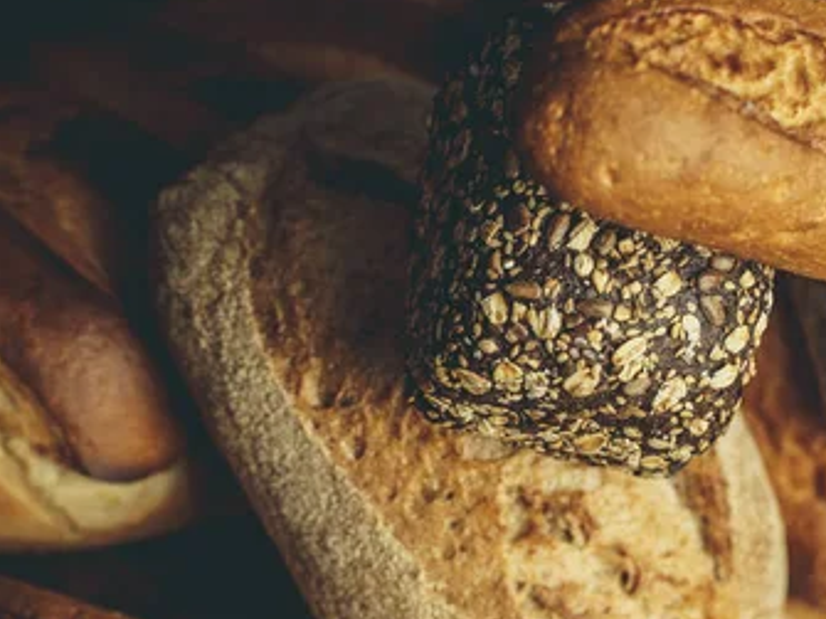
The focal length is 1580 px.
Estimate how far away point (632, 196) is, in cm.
41.3
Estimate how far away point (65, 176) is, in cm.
59.3
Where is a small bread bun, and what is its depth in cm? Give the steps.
Pixel: (563, 304)
Opposite edges: (430, 136), (701, 447)
Size in pixels = sqrt((701 - 430)**2 + (447 - 136)**2) = 413 px
True size ~ 12.1 cm
Distance from the camera = focal length * true size / size in pixels = 1580 * 12.1 / 413 = 46.3 cm
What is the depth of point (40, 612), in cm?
55.0
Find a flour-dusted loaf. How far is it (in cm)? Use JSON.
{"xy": [445, 506], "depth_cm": 53.5}
